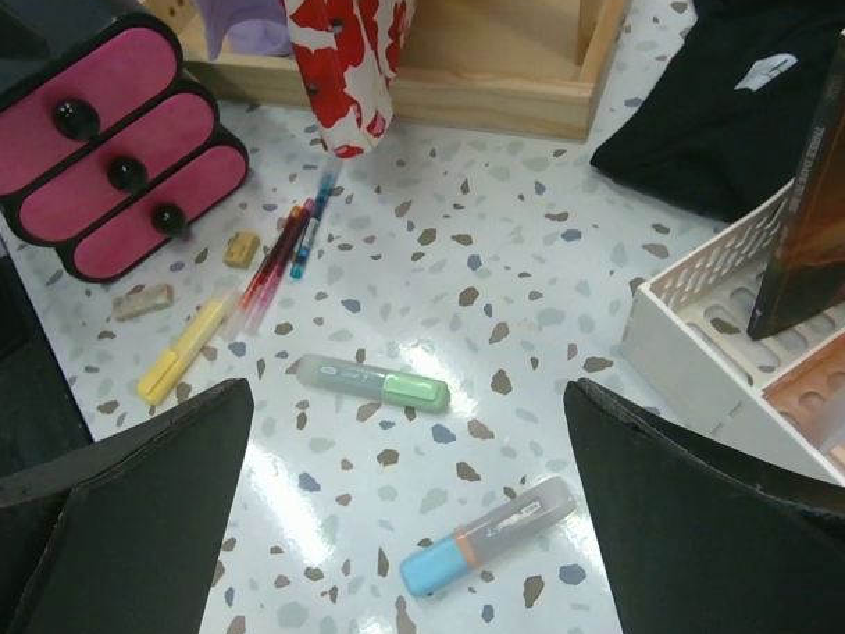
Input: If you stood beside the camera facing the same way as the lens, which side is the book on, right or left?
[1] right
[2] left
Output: 1
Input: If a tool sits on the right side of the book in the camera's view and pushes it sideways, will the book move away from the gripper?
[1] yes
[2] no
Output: 2
